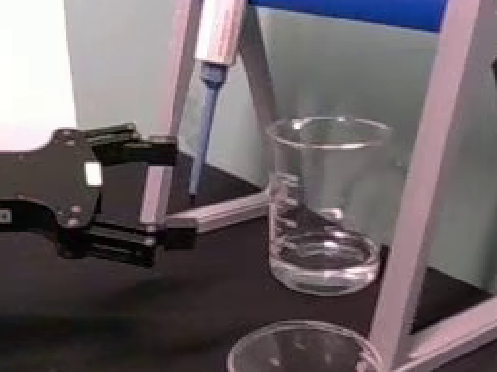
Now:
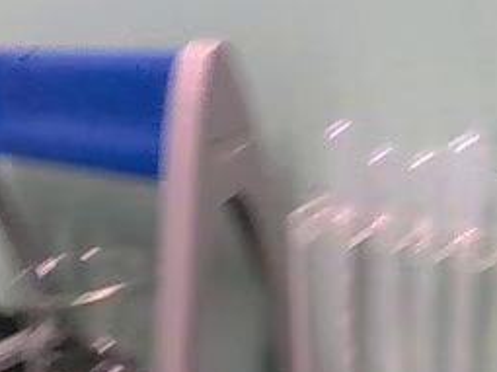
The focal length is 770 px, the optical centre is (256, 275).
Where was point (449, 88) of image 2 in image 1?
out of view
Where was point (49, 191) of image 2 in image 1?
[305, 62]
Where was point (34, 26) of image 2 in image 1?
out of view
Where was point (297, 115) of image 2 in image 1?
out of view
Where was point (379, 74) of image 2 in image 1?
out of view
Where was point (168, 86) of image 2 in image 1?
out of view
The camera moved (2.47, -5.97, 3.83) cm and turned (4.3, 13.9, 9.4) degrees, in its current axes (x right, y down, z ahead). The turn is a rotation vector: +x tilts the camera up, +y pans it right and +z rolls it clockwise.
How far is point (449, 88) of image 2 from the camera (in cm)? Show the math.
In image 1: out of view, so can't triangulate
Estimated depth ≈ 40.3 cm
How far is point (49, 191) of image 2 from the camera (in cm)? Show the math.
In image 1: (305, 62)
Lens distortion: small
With the camera's turn undone = (305, 62) rotated by (-4.3, -13.9, -9.4) degrees = (87, 130)
Shift in y = 130 - 191 = -61 px
Pixels from centre = 130 - 275 = -145 px
Depth = (focal length * move down - pixels from centre * move ahead) / shift = (770 * (-5.97) - (-145) * 3.83) / (-61) = (-4596.9 - (-555.35)) / (-61) = -4041.55 / (-61) = 66.3 cm
